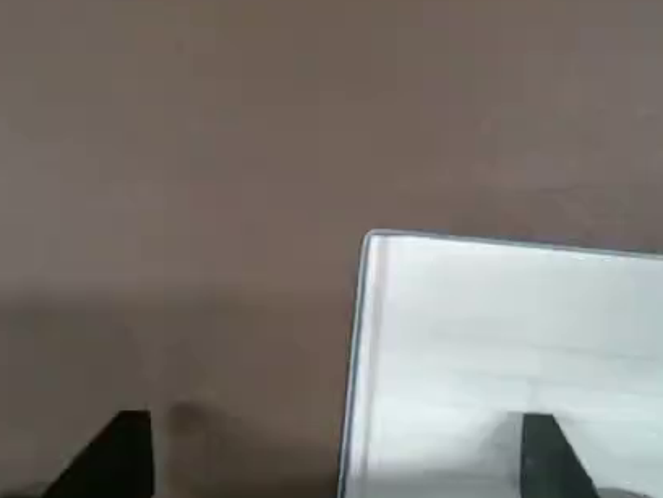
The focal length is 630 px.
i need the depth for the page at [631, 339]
14.4 cm
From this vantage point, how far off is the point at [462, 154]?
16.0 cm
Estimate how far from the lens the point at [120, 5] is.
16.6 cm
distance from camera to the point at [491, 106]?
15.9 cm
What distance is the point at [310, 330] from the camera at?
16.2 cm
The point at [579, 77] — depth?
15.7 cm
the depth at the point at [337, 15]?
16.2 cm
